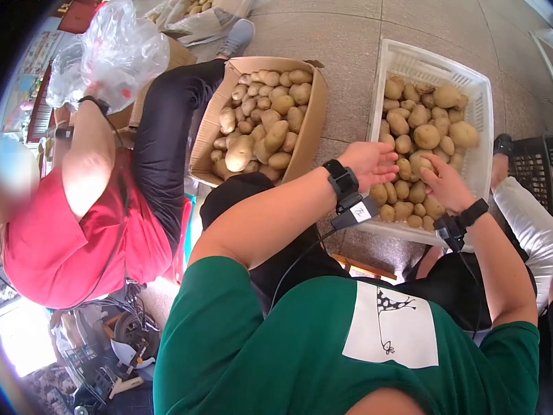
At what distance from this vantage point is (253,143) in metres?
0.577

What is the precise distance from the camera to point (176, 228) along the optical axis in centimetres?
52.6

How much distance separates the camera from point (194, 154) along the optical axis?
607 millimetres

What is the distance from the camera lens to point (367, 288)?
26.1 cm

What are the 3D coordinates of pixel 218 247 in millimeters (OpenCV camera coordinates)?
(-76, 51, 266)

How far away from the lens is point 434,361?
136 mm

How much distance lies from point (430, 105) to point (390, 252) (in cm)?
49.9

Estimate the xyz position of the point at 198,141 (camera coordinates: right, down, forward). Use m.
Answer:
(-0.242, -0.201, 0.602)

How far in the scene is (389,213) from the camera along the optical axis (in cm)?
43.1

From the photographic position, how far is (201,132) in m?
0.595

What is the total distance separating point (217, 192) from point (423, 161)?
0.391m

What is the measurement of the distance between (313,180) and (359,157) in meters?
0.076

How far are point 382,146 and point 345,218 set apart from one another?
137 millimetres

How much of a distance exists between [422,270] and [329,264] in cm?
33.8

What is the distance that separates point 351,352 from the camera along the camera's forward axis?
17.8 centimetres

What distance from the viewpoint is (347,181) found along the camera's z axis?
0.270m

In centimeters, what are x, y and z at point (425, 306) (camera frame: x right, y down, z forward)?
(20.7, 14.2, 22.3)

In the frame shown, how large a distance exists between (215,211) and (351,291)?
0.254 meters
